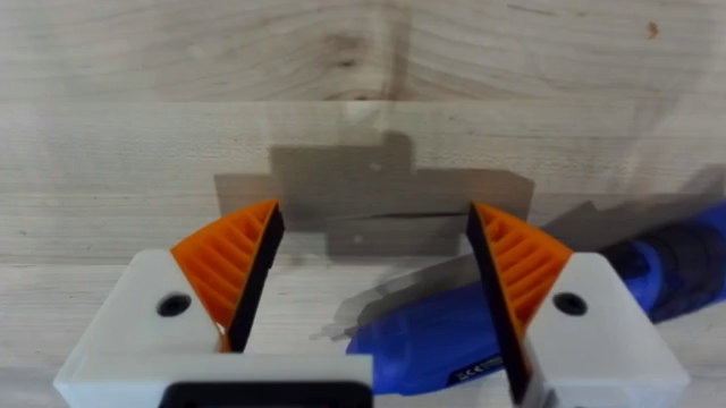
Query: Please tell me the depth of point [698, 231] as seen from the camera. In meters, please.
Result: 0.184 meters
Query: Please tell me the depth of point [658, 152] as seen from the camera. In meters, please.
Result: 0.179 meters
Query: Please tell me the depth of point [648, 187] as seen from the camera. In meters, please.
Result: 0.188 meters
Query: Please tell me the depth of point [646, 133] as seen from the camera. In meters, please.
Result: 0.175 meters
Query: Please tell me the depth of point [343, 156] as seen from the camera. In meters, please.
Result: 0.180 meters
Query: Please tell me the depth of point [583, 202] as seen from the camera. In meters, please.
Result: 0.191 meters
